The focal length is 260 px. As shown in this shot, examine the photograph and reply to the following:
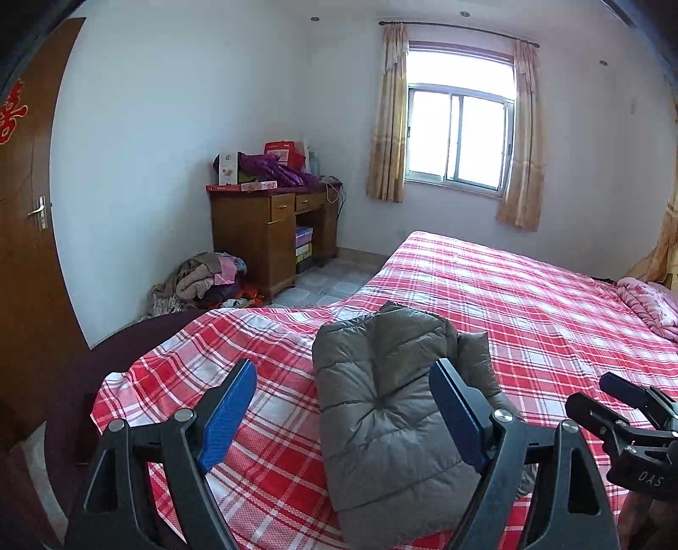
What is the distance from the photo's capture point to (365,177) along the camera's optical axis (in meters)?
2.341

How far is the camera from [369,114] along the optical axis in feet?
6.764

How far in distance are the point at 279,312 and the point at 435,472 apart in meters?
0.555

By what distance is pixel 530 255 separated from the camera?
1957 millimetres

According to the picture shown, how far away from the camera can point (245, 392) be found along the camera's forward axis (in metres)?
0.100

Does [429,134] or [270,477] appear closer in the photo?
[270,477]

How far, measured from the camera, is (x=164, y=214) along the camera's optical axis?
4.433 ft

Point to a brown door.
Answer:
[26,254]

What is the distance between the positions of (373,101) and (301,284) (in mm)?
1865

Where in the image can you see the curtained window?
[458, 140]

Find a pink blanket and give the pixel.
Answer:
[648,301]

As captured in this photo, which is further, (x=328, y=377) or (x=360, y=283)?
(x=360, y=283)

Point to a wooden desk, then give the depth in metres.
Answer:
(271, 229), 1.631 metres

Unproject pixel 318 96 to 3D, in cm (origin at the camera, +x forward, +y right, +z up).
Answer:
(214.5, -25.1, 202.2)

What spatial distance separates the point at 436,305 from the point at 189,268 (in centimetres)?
150.2

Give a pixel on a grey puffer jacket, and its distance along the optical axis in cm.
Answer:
(382,406), 29.7 cm

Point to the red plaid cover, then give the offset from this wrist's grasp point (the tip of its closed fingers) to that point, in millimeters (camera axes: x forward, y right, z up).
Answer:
(530, 305), offset (604, 653, -13)

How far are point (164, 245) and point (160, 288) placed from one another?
0.287m

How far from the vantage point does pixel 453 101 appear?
1.789 metres

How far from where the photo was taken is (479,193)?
6.601 ft

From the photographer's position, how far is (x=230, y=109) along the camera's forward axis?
5.000 feet

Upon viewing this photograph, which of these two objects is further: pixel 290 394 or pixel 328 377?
pixel 290 394

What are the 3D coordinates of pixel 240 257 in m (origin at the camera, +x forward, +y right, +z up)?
(1.787, -0.739, 0.248)
